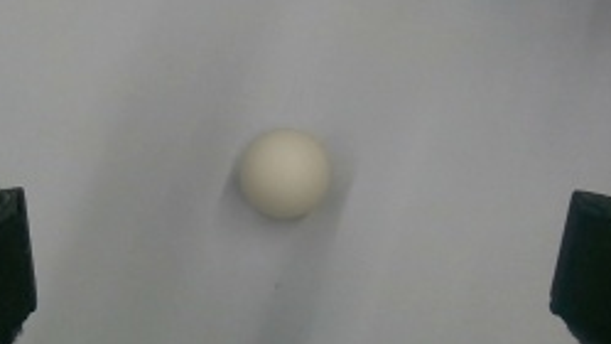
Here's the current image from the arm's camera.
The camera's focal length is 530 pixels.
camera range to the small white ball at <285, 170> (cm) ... 22.8
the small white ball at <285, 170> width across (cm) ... 4.0
